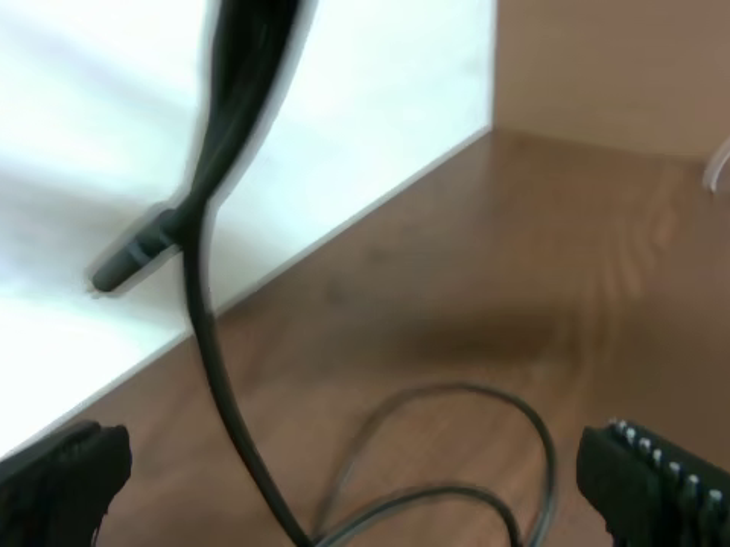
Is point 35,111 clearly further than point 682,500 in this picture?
Yes

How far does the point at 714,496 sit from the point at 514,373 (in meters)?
0.379

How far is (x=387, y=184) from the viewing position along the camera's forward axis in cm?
71.1

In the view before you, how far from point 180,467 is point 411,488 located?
0.176 m

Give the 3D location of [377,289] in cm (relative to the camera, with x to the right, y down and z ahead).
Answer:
(1.4, 1.8, 54.6)

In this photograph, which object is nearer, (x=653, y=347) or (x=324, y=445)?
(x=324, y=445)

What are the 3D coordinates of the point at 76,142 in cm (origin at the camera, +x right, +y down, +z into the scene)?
(-21.5, -9.8, 36.1)

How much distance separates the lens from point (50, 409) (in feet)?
1.341

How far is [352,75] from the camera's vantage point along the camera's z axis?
0.582 meters

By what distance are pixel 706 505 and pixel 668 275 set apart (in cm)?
54.7

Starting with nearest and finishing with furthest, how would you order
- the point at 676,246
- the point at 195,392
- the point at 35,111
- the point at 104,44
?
the point at 35,111 → the point at 104,44 → the point at 195,392 → the point at 676,246

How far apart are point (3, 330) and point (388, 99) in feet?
1.638

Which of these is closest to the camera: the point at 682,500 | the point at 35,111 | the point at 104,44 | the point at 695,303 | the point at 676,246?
the point at 682,500

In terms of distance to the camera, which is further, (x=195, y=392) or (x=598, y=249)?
(x=598, y=249)

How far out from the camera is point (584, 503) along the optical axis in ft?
1.090

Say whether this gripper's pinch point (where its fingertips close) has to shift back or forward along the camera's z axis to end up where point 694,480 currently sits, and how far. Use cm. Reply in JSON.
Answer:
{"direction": "back", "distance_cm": 2.5}

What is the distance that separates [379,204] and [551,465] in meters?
0.442

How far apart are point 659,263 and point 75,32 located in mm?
595

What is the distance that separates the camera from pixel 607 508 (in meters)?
0.088

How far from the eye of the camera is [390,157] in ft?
2.283

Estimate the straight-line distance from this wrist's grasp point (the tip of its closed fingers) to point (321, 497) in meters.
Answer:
0.282

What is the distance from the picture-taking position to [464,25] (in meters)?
0.749

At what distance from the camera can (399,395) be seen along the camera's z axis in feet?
1.380

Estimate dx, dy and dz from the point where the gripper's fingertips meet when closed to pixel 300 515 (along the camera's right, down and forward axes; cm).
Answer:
(-4.2, 13.3, 24.2)

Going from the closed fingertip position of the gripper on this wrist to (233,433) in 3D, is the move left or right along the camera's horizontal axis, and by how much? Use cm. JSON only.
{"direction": "left", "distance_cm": 10.4}

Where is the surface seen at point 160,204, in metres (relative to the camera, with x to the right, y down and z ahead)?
(-0.181, -0.061, 0.433)

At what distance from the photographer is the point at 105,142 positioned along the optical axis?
14.90 inches
